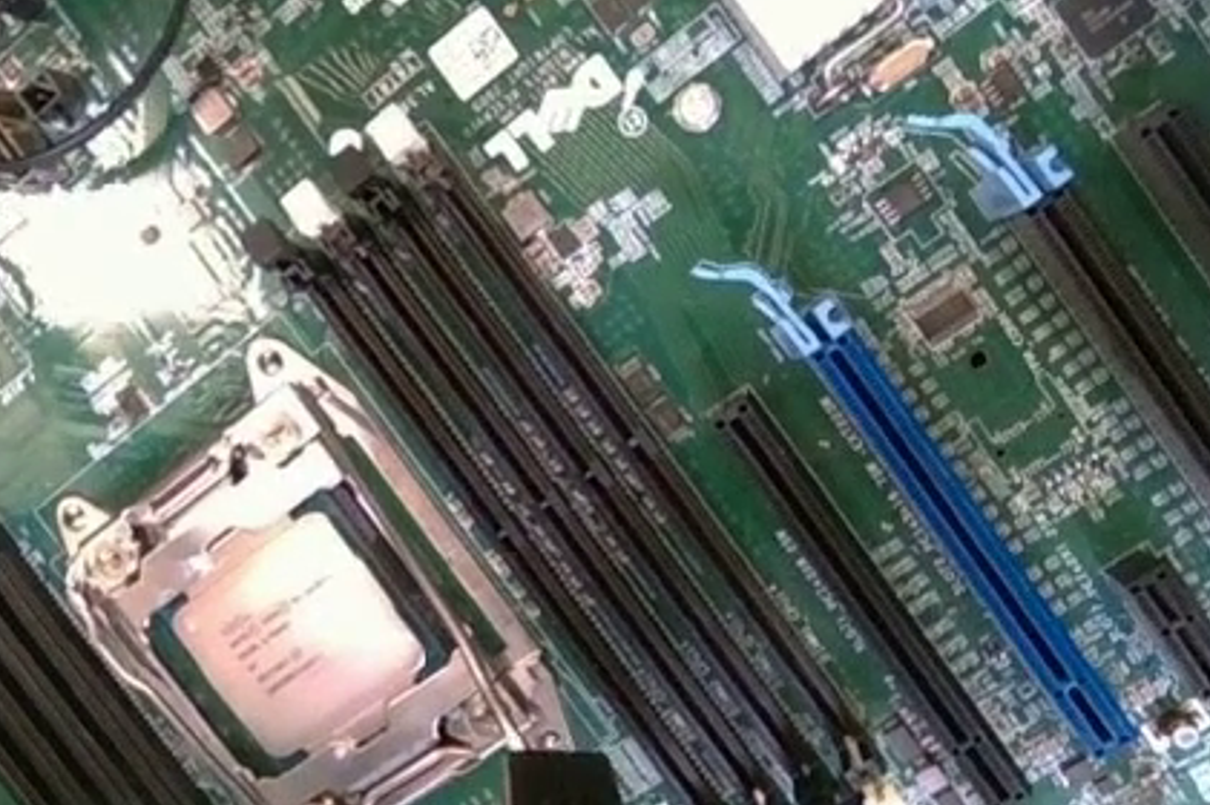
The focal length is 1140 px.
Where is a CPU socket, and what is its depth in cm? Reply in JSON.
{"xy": [288, 596], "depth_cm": 22.5}
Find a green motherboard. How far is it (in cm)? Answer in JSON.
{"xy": [73, 323], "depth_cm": 23.1}
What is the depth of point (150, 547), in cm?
23.3
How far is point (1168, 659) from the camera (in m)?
0.200
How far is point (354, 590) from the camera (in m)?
0.222
